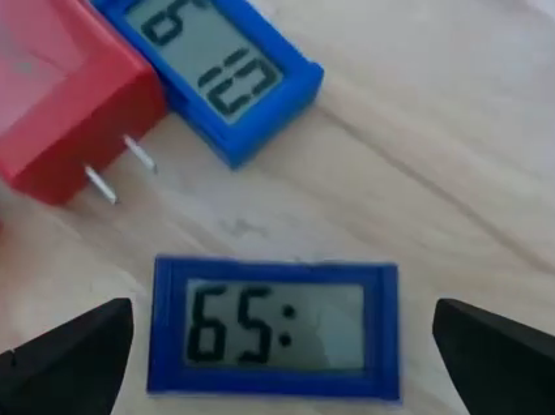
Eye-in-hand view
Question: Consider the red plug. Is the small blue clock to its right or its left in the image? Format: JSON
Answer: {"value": "right"}

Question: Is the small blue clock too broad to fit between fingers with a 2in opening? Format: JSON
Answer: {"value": false}

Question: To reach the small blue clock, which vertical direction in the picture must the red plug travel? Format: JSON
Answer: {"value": "down"}

